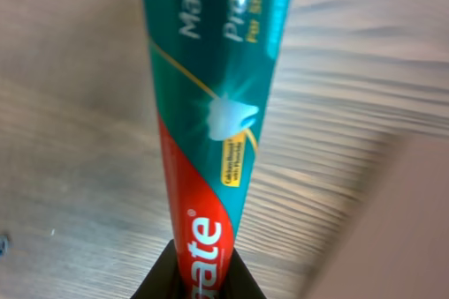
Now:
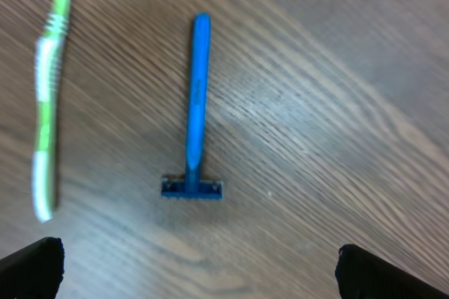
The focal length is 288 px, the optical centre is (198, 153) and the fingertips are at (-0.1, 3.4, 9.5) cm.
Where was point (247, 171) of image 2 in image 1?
[24, 219]
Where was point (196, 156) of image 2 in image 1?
out of view
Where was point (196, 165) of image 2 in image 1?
out of view
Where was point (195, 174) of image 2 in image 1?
out of view
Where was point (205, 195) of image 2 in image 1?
out of view
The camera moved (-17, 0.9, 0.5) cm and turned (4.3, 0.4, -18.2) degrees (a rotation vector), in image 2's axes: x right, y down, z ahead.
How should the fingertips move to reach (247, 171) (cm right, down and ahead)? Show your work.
Same point in image 1: (24, 219)
Lens distortion: small
With the camera's turn undone = (24, 219) rotated by (-4.3, -0.4, 18.2) degrees = (3, 183)
Parallax in x = 3 - 247 = -244 px
Pixels from centre = 3 - 198 = -195 px
Depth = (focal length × move right - pixels from centre × move ahead) / parallax = (288 × (-17) - (-195) × 0.5) / (-244) = (-4896 - (-97.5)) / (-244) = -4798.5 / (-244) = 19.7 cm
Right of the camera = (x - centre x) × depth / focal length = (247 - 198) × 19.7 / 288 = 3.4 cm
Down from the camera = (y - centre y) × depth / focal length = (171 - 153) × 19.7 / 288 = 1.2 cm
Offset = (right, down, depth) - fingertips = (3.4, 1.2, 19.7) - (-0.1, 3.4, 9.5) = (3.5, -2.2, 10.2) cm
Between the fingers? no
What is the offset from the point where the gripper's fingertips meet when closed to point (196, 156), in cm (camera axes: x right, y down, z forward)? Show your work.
Same point in image 1: out of view, so can't triangulate
Depth ≈ 17.5 cm
Right of the camera = (x - centre x) × depth / focal length = (196 - 198) × 17.5 / 288 = -0.1 cm
Down from the camera = (y - centre y) × depth / focal length = (156 - 153) × 17.5 / 288 = 0.2 cm
Offset = (right, down, depth) - fingertips = (-0.1, 0.2, 17.5) - (-0.1, 3.4, 9.5) = (0.0, -3.2, 8.0) cm
Between the fingers? no
